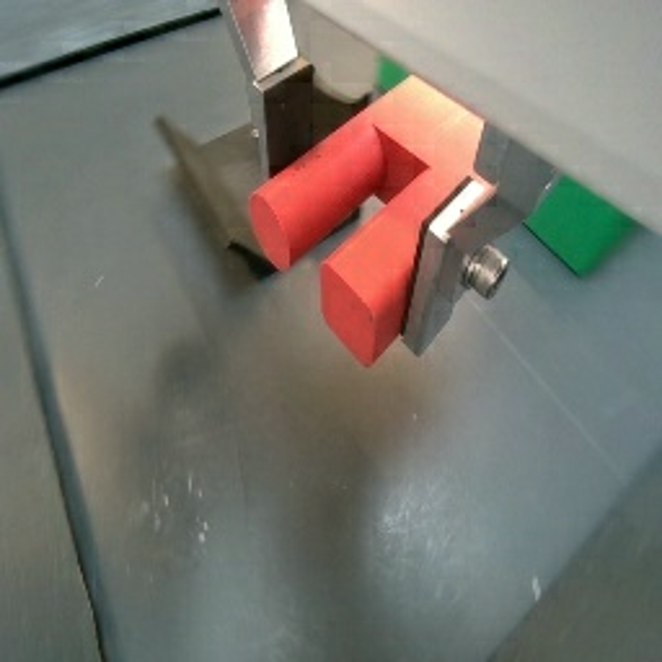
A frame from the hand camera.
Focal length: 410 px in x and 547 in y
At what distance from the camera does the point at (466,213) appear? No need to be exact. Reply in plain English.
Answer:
It's 11 cm away.
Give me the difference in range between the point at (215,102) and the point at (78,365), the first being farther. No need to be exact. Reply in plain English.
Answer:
By about 13 cm.
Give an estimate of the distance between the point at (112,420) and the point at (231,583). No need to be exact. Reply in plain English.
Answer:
Around 10 cm.
